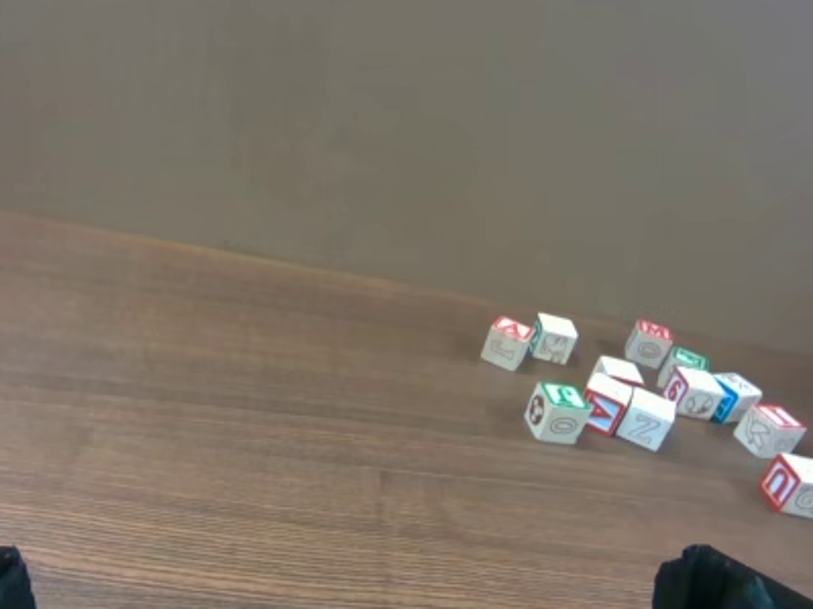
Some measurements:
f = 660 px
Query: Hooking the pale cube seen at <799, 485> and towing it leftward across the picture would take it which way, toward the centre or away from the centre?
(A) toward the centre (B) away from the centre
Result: A
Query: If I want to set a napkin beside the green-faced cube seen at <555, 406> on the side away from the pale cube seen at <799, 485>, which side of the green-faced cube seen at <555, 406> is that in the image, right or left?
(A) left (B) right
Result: A
